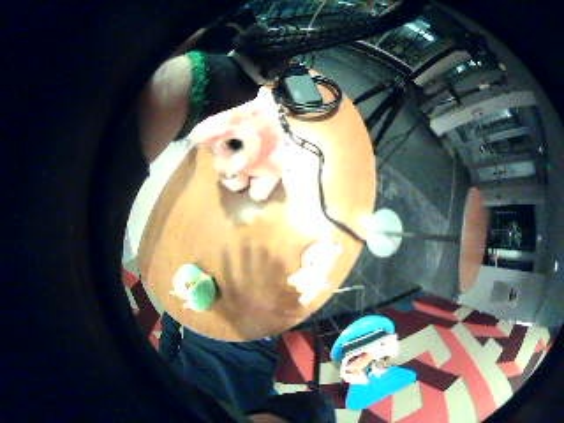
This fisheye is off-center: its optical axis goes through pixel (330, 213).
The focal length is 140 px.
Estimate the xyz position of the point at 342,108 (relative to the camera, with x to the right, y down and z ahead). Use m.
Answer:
(0.030, -0.256, 0.291)

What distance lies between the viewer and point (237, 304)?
0.693ft

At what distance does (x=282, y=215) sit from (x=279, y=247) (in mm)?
57

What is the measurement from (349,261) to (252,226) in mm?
197

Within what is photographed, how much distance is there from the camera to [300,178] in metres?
0.261

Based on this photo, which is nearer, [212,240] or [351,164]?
[212,240]

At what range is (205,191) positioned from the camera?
0.209m

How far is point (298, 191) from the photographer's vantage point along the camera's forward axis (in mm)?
258

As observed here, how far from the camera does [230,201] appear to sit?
0.222 metres

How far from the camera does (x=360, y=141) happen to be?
29.7 cm

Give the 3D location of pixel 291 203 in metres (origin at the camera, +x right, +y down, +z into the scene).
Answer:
(-0.070, -0.017, 0.253)

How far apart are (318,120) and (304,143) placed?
0.234 ft

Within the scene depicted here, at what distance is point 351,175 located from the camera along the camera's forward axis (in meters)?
0.288

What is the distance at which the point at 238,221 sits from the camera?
8.83 inches

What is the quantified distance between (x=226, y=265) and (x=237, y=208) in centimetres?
10.9

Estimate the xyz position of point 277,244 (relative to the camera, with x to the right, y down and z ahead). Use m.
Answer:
(-0.094, 0.055, 0.242)

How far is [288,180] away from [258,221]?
91 mm

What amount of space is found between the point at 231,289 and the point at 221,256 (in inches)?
2.74

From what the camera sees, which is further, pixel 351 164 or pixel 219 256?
pixel 351 164

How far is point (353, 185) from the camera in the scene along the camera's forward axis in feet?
0.945
